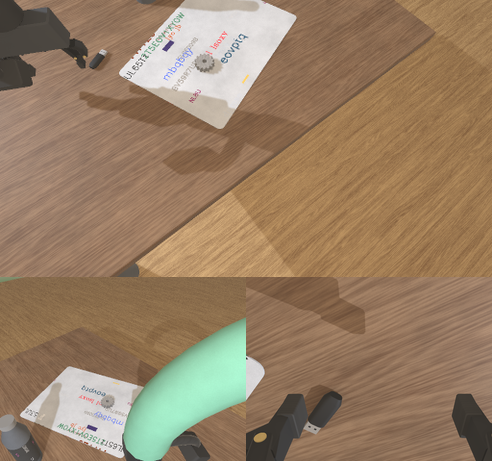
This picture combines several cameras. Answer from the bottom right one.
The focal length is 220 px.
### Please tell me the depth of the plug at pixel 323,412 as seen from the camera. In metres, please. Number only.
0.176

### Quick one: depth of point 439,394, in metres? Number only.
0.171

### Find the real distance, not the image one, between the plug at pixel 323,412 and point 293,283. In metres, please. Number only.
0.094

